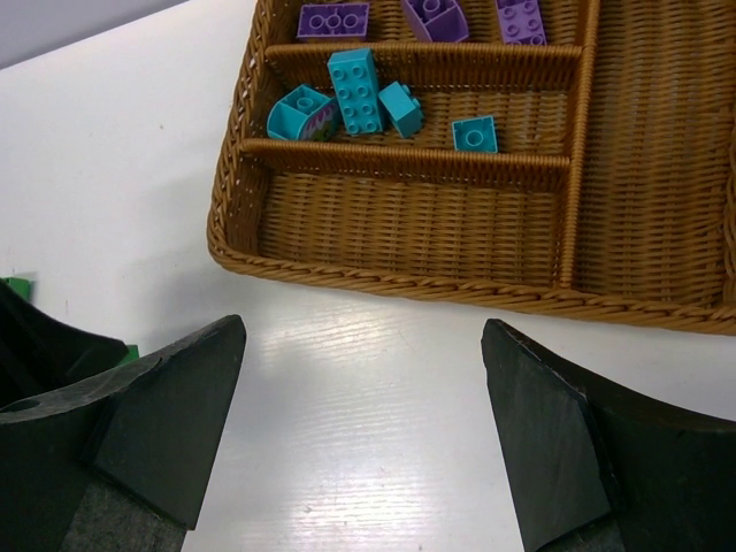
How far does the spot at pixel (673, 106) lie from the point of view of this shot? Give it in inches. About 13 inches from the camera.
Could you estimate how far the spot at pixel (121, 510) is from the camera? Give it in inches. About 3 inches.
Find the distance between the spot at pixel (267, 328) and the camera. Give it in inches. The depth is 15 inches.
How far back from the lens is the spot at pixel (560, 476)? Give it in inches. Depth: 3 inches.
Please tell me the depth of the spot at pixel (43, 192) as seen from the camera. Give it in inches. Looks like 19 inches.
